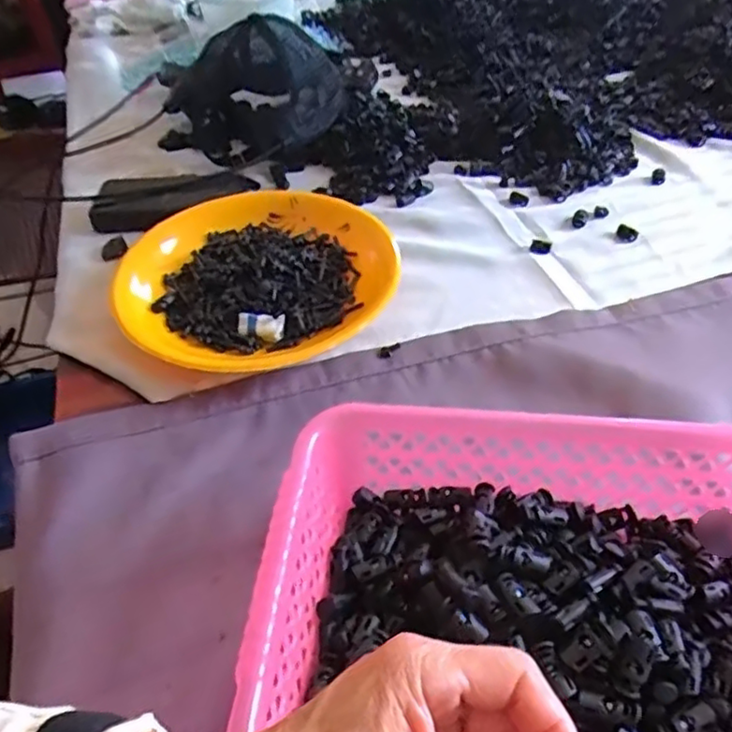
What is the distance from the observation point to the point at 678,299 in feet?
1.863

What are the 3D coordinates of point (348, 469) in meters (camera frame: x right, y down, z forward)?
(-0.011, 0.066, 0.411)

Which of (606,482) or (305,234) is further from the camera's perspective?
(305,234)

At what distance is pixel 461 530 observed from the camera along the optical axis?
0.375 meters

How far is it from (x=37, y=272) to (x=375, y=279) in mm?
570

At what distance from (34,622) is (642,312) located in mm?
509

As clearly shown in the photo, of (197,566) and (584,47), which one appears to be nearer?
(197,566)

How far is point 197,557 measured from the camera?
41.5cm

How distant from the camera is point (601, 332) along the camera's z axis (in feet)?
1.744

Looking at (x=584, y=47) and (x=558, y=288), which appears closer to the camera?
(x=558, y=288)

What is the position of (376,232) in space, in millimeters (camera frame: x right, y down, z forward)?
(10, -119, 573)

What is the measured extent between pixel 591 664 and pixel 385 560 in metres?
0.122

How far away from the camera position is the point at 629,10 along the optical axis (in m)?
0.930

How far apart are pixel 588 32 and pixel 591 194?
38.4cm

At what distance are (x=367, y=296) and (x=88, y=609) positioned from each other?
0.313 metres

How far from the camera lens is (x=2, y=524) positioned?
74.7 cm

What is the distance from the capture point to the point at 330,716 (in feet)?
0.694

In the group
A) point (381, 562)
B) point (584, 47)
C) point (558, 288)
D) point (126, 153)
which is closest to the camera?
point (381, 562)

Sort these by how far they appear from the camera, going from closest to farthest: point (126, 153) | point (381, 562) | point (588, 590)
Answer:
point (588, 590) → point (381, 562) → point (126, 153)

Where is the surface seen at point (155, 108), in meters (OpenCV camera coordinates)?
(-0.283, -0.347, 0.867)

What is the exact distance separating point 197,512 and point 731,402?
1.324ft

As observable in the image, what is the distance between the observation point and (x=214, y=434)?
18.99 inches

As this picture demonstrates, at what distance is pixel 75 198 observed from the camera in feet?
2.265
